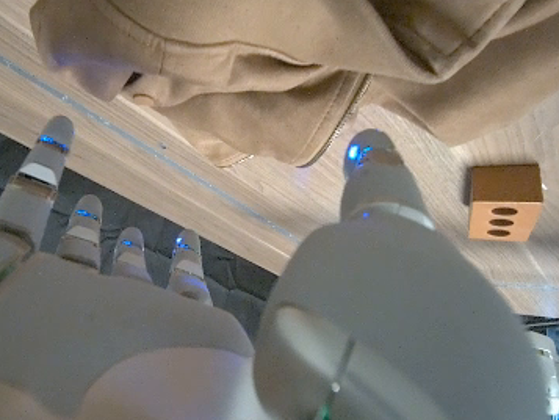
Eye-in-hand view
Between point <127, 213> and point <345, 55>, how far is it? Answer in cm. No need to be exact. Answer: 75
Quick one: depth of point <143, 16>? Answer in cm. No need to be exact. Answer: 16
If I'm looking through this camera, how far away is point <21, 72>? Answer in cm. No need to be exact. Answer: 37
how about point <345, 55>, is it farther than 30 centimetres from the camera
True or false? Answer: False
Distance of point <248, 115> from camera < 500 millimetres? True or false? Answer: True
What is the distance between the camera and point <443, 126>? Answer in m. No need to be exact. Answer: 0.24
